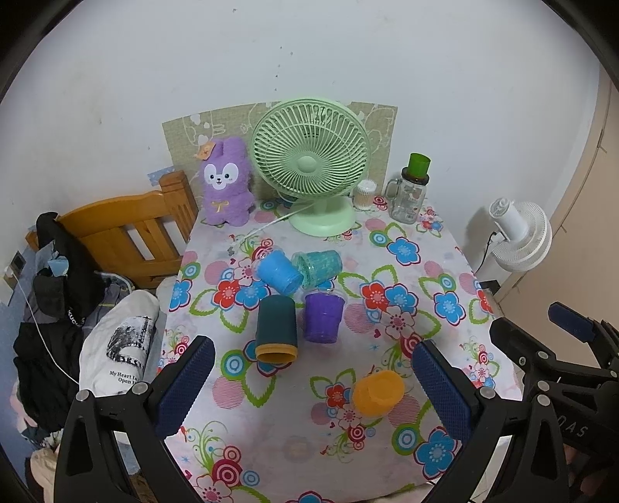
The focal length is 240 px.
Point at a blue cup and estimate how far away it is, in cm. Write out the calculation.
Location: (279, 271)
Opposite edges: (264, 257), (293, 293)
Apparent size = √((293 - 264)² + (293 - 257)²) = 46 px
Physical size ≈ 8.6 cm
Distance from the camera = focal length · physical size / apparent size = 240 · 8.6 / 46 = 44.9 cm
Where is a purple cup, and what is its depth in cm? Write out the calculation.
Location: (323, 317)
Opposite edges: (303, 315), (341, 320)
Apparent size = √((341 - 303)² + (320 - 315)²) = 38 px
Physical size ≈ 6.1 cm
Distance from the camera = focal length · physical size / apparent size = 240 · 6.1 / 38 = 38.5 cm
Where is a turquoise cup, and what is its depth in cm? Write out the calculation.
Location: (318, 266)
Opposite edges: (312, 252), (325, 282)
Apparent size = √((325 - 312)² + (282 - 252)²) = 33 px
Physical size ≈ 6.1 cm
Distance from the camera = focal length · physical size / apparent size = 240 · 6.1 / 33 = 44.4 cm
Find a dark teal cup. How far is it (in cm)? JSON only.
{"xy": [276, 329], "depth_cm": 36.1}
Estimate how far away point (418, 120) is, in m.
0.505
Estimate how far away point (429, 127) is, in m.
0.519
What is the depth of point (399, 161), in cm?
60.6
